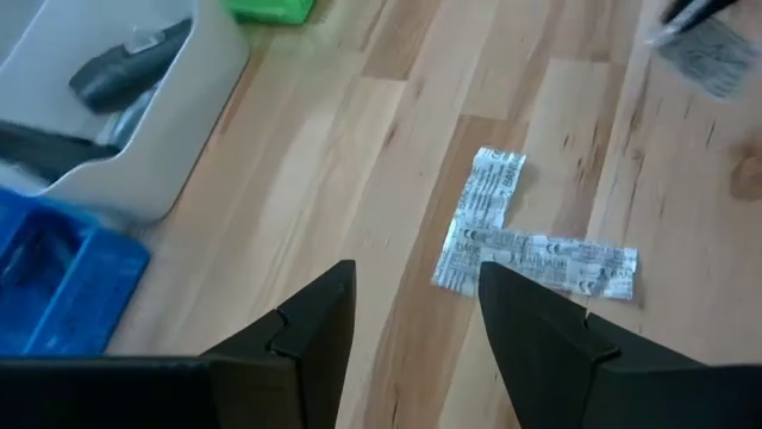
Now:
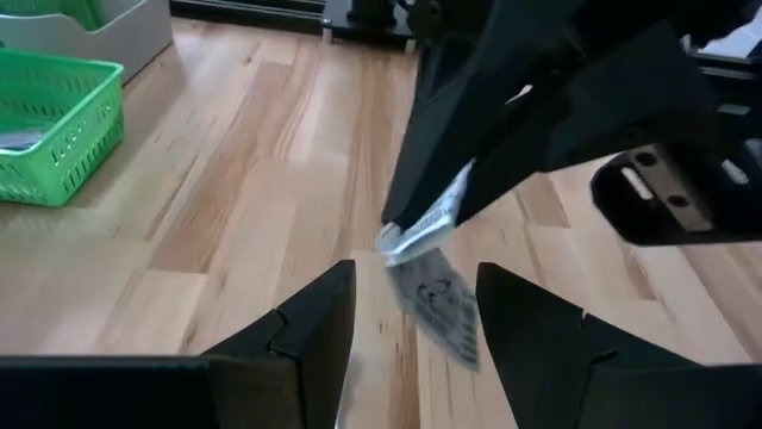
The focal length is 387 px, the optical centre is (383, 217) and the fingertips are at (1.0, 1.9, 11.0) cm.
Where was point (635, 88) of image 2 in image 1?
out of view
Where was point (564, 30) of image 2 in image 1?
out of view
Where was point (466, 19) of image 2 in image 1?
out of view
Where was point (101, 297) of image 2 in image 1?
[331, 98]
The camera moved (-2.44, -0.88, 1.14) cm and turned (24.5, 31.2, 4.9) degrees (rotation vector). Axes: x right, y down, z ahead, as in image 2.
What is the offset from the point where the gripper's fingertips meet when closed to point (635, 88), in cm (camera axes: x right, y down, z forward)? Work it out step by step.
In image 1: out of view, so can't triangulate
Depth ~ 9.4 cm
Right of the camera = (x - centre x) * depth / focal length = (635 - 383) * 9.4 / 387 = 6.1 cm
Down from the camera = (y - centre y) * depth / focal length = (88 - 217) * 9.4 / 387 = -3.1 cm
From the fingertips = (right, down, depth) - fingertips = (6.1, -3.1, 9.4) - (1.0, 1.9, 11.0) = (5.1, -5.0, -1.6) cm
Between the fingers? no
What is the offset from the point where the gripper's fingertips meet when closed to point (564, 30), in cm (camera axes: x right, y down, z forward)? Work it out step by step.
In image 1: out of view, so can't triangulate
Depth ~ 10.3 cm
Right of the camera = (x - centre x) * depth / focal length = (564 - 383) * 10.3 / 387 = 4.8 cm
Down from the camera = (y - centre y) * depth / focal length = (30 - 217) * 10.3 / 387 = -5.0 cm
From the fingertips = (right, down, depth) - fingertips = (4.8, -5.0, 10.3) - (1.0, 1.9, 11.0) = (3.8, -6.9, -0.7) cm
Between the fingers? no
